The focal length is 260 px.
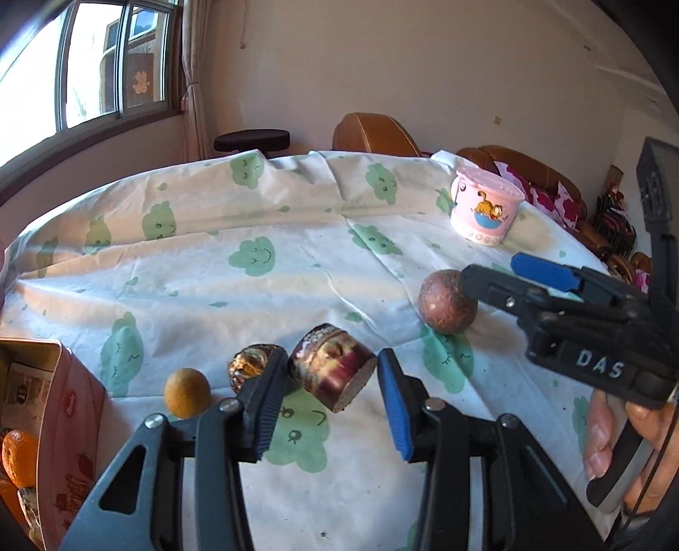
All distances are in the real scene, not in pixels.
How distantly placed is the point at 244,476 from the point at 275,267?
0.167 meters

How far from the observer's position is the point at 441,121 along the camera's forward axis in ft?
6.211

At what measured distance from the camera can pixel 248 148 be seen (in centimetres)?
159.7

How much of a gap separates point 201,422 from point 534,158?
3.432m

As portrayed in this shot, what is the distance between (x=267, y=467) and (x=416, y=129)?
2.565 meters

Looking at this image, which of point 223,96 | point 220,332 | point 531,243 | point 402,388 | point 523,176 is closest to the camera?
point 402,388

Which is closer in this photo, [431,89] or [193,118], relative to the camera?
[193,118]

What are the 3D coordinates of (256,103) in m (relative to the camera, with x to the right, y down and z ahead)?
(-0.666, -1.637, 1.773)

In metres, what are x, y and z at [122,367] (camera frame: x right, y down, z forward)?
(-0.145, 0.053, 0.130)

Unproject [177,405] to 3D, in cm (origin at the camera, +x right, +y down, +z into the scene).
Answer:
(-8.1, 6.0, 10.9)

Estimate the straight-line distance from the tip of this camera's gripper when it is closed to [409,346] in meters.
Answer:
0.069

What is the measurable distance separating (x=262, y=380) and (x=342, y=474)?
0.229 feet

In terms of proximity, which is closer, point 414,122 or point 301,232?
point 301,232

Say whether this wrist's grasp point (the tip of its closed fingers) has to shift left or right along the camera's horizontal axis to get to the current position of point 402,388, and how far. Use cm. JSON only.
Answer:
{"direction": "right", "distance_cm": 2.6}

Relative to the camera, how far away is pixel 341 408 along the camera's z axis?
0.365ft

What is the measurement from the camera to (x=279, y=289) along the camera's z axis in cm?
20.2

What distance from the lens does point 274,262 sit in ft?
0.753

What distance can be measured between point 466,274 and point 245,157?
292mm

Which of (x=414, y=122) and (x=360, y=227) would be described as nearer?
(x=360, y=227)

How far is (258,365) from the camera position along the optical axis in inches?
5.12

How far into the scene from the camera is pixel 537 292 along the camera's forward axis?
9.0 cm

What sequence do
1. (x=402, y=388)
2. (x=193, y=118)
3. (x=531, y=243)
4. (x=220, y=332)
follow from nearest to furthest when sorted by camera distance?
(x=402, y=388), (x=220, y=332), (x=531, y=243), (x=193, y=118)

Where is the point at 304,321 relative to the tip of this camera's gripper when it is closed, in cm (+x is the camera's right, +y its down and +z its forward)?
(-2.0, -1.3, 5.0)

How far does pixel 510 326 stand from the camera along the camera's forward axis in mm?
195

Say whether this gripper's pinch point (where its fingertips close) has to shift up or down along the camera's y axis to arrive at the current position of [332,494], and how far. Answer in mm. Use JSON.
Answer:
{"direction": "down", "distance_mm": 66}

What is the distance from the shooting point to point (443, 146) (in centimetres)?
206.0

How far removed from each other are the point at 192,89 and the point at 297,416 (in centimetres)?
232.6
